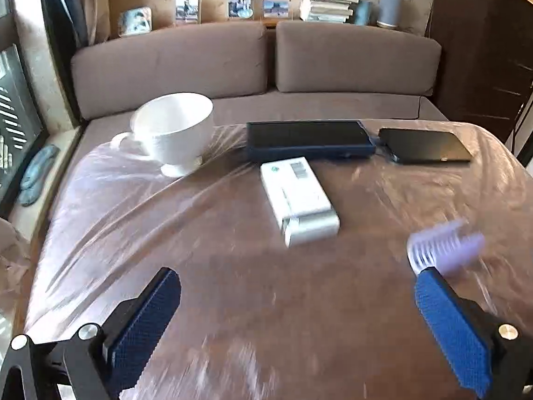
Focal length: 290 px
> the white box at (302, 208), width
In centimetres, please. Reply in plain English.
In reality, the white box at (302, 208) is 5.0 centimetres wide.
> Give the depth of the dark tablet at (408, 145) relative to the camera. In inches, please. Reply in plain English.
The distance between the lens and the dark tablet at (408, 145) is 13.7 inches.
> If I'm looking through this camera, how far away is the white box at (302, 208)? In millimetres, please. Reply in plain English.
Measured from the camera, the white box at (302, 208) is 244 millimetres away.
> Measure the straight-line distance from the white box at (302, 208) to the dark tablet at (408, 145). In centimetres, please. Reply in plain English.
The straight-line distance between the white box at (302, 208) and the dark tablet at (408, 145) is 19.0 centimetres.
